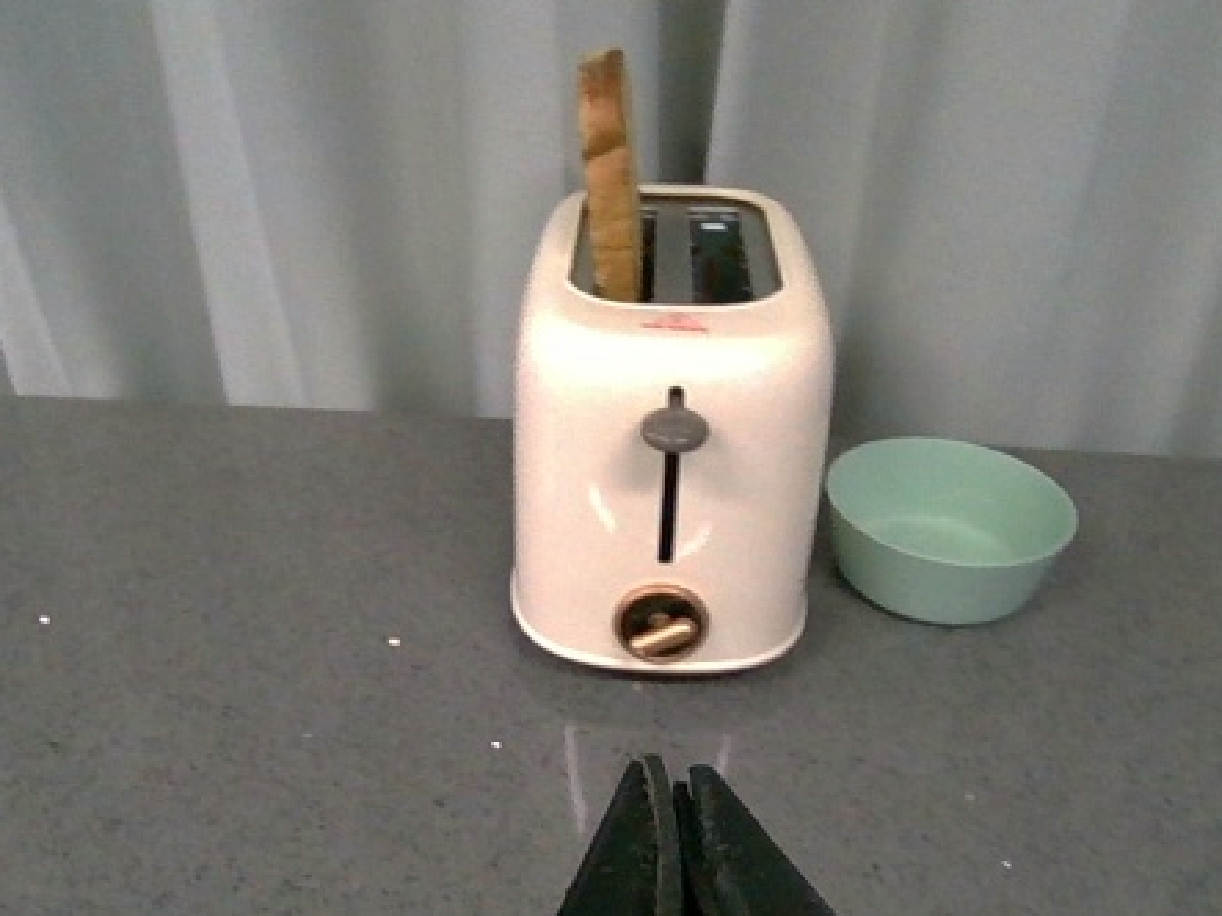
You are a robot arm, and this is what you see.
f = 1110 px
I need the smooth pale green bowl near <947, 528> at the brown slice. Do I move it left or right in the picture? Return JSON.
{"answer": "left"}

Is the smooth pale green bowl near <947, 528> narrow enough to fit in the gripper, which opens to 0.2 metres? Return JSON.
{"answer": true}

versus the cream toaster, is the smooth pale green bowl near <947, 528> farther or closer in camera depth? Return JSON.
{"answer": "farther"}

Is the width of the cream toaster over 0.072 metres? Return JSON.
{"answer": true}

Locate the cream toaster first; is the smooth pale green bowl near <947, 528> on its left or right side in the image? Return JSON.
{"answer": "right"}

